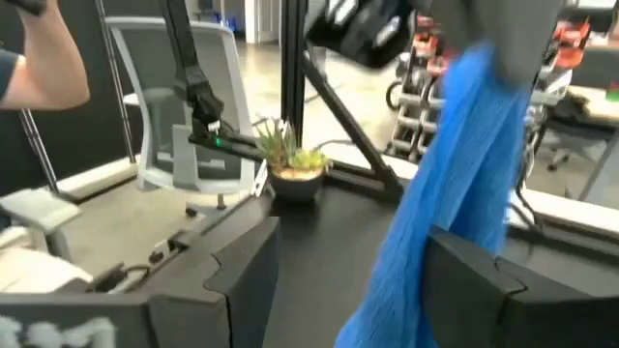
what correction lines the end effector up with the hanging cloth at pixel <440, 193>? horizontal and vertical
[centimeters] 2.8 centimetres right, 1.8 centimetres up
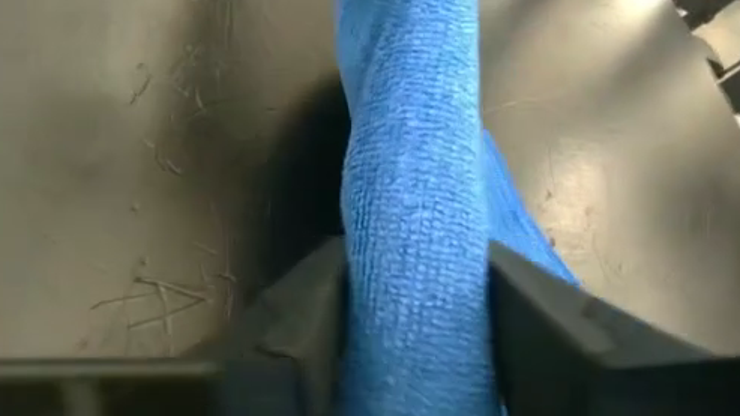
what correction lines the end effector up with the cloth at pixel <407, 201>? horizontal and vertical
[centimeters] 0.3 centimetres left, 2.1 centimetres up
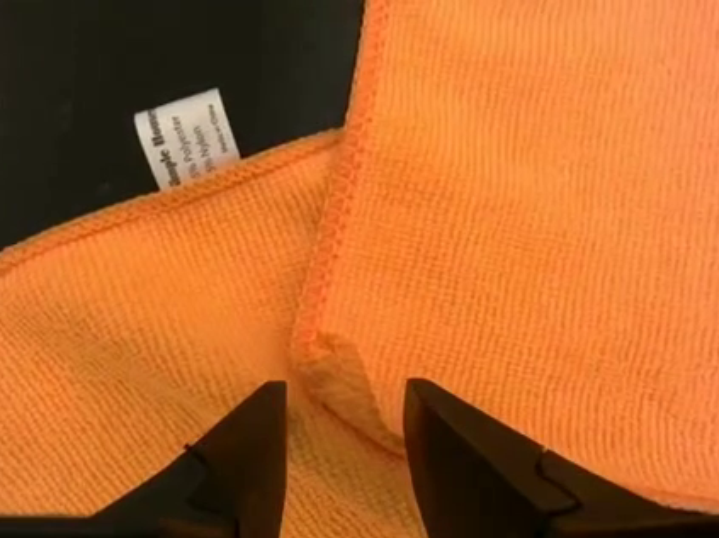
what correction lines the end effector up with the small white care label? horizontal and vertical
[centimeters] 3.6 centimetres left, 4.7 centimetres up
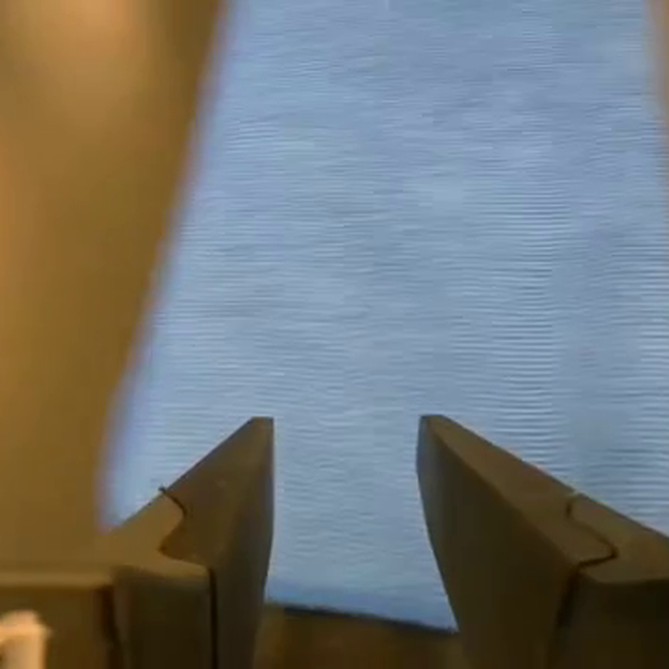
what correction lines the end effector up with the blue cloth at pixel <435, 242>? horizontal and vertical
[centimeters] 3.3 centimetres right, 1.9 centimetres up
